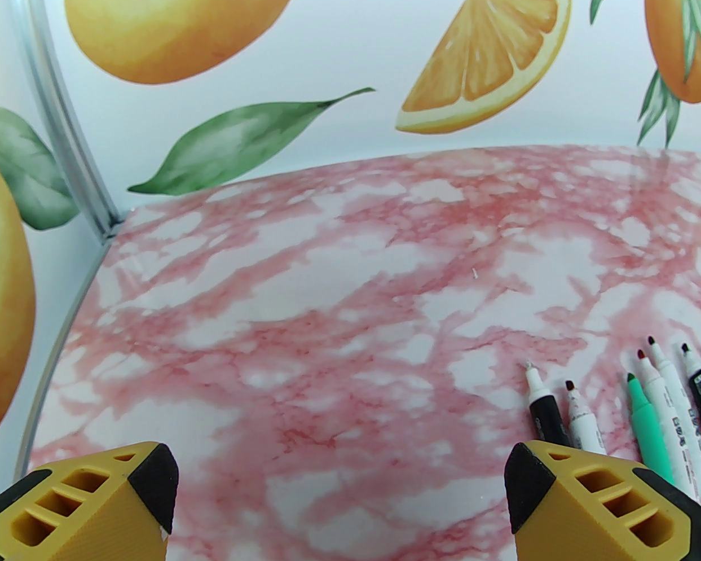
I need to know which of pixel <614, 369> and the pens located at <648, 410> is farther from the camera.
pixel <614, 369>
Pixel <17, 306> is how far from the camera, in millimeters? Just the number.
257
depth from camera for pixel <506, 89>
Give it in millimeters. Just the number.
368
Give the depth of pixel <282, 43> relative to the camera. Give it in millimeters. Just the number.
323
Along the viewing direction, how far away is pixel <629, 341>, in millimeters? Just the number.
189
